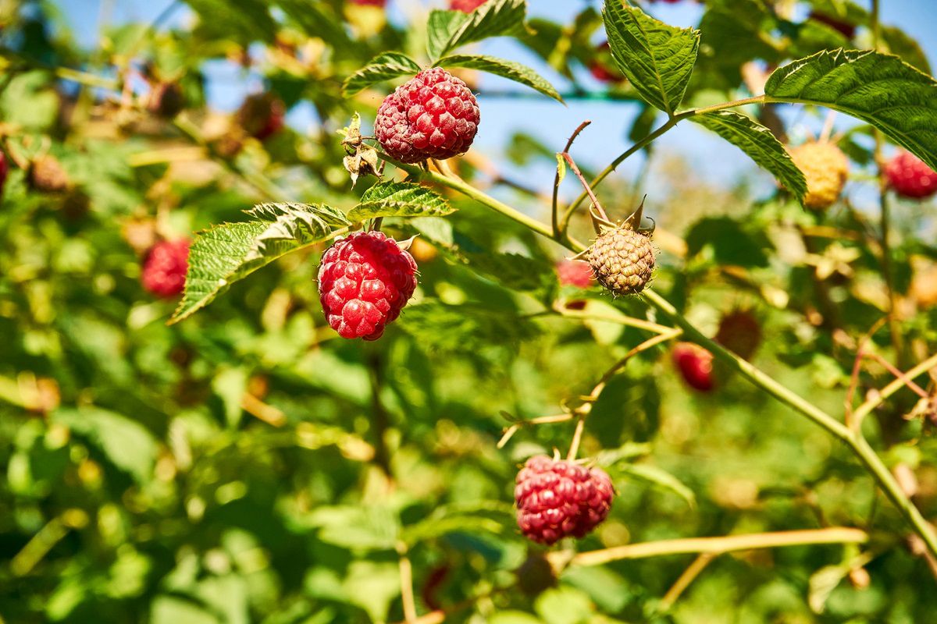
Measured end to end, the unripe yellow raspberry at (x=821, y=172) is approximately 18 mm.
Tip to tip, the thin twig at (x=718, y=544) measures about 83 mm.
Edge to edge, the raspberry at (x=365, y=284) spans 20 mm.
